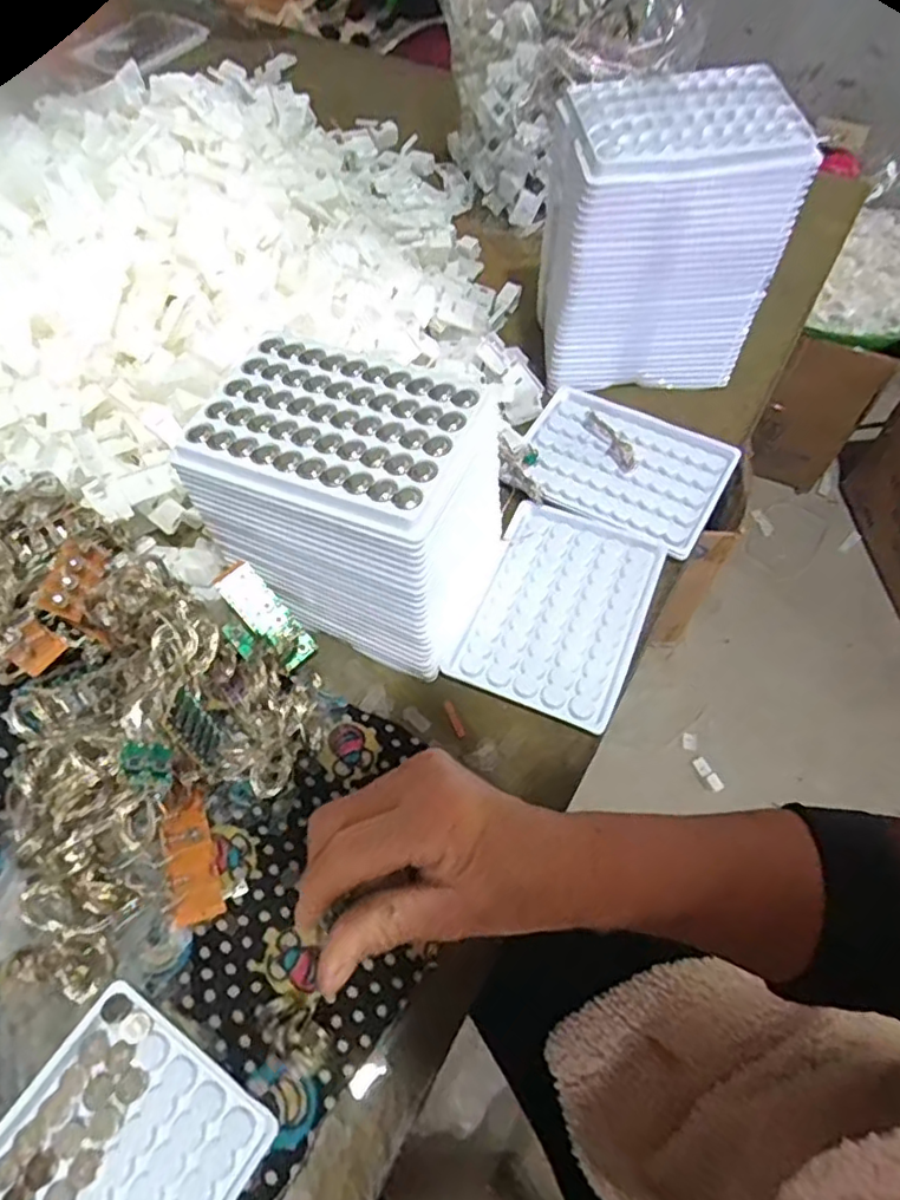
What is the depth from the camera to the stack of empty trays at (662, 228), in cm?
45.5
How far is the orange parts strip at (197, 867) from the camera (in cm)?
33.0
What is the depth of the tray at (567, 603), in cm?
40.5
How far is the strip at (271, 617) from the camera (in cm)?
38.2
